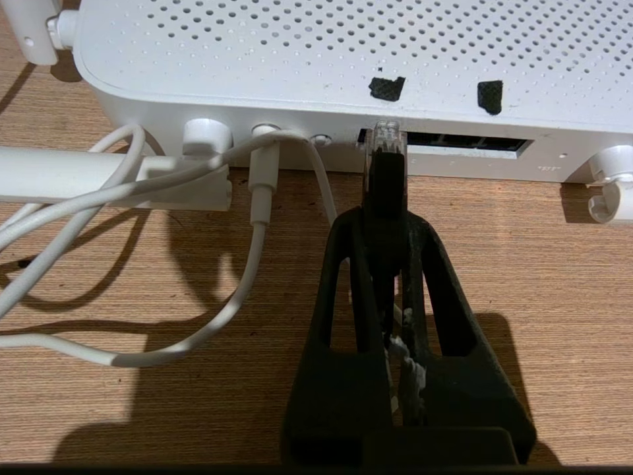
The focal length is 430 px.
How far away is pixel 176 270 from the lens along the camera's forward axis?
0.133m

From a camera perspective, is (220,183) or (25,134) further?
(25,134)

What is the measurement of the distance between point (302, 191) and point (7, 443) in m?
0.107

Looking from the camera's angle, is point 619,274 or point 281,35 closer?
point 281,35

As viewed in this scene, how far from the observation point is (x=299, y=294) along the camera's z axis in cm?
13.4

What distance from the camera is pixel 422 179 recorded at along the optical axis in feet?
0.501

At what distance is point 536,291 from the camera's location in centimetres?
14.1

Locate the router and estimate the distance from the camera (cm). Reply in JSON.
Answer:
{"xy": [382, 59], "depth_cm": 12.2}

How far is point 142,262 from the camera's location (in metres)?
0.134

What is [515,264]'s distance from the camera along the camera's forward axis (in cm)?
14.4

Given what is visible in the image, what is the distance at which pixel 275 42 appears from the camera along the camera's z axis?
12.1 centimetres

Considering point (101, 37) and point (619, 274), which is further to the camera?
point (619, 274)

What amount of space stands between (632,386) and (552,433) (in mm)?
33

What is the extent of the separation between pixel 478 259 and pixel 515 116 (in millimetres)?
49

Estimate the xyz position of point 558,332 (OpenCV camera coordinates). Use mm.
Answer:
(80, 32, 136)

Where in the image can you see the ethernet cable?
(386, 165)

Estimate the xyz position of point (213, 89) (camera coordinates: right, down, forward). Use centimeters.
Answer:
(-2.7, -3.9, 11.6)

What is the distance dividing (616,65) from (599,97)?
0.014m

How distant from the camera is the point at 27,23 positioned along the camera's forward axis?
0.129m
